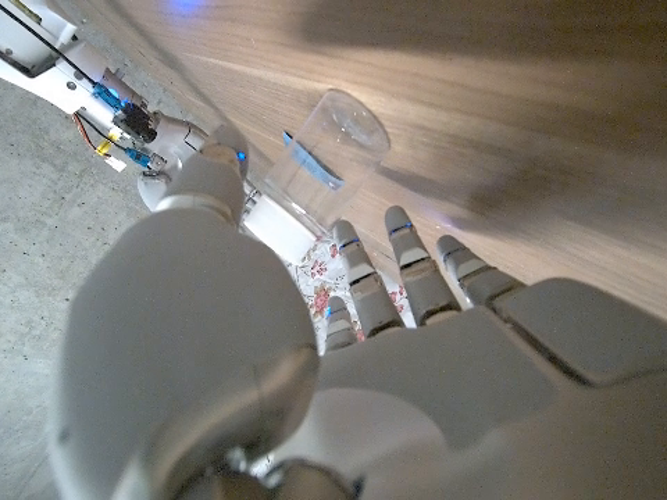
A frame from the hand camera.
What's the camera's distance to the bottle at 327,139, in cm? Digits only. 16
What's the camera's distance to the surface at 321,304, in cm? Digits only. 90
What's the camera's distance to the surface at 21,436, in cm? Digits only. 89
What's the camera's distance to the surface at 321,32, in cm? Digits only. 13
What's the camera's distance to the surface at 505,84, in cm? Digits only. 9
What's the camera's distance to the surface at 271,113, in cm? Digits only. 28
